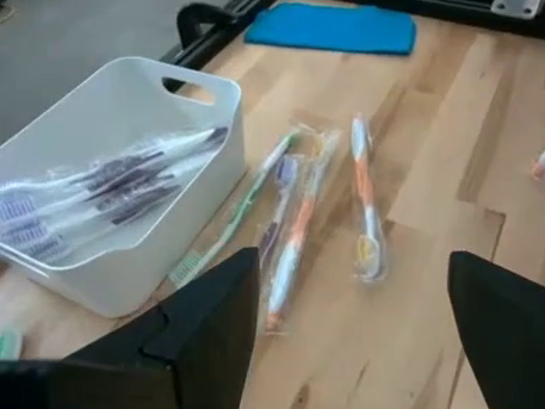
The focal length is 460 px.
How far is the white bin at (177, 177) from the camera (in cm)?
35.7
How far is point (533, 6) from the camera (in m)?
0.525
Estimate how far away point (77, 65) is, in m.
2.090
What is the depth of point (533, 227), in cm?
35.5
